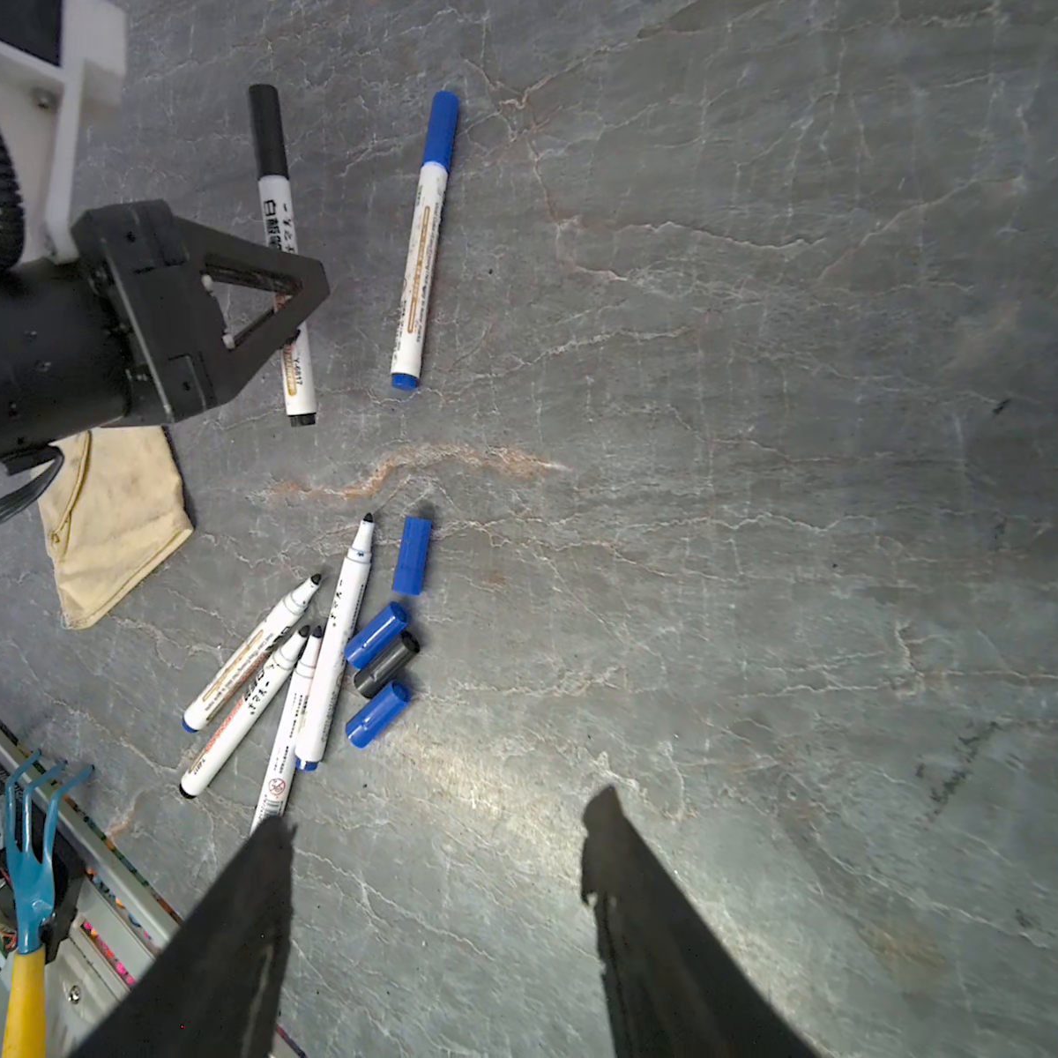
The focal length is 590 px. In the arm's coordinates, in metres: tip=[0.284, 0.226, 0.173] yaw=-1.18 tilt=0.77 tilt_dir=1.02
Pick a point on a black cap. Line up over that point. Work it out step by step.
Black cap: at (264, 97)
Where the gripper would land: (637, 695)
Gap right in the image ≈ -0.135 m
Gap up in the image ≈ 0.240 m
Image right, in the arm's axes = (cos(yaw), sin(yaw)) = (cos(-1.18), sin(-1.18)) = (0.381, -0.925)
Image up, in the arm's axes = (-sin(yaw), cos(yaw)) = (0.925, 0.381)
Move = gap right × image right + gap up × image up = -0.135 × (0.381, -0.925) + 0.240 × (0.925, 0.381) = (0.171, 0.216) m
New position = tip + move = (0.284, 0.226) + (0.171, 0.216) = (0.455, 0.442) m
Length of the move = √(0.171² + 0.216²) = 0.275 m
Lined up before the move (within 0.02 m)? 0.275 ≥ 0.02, so no
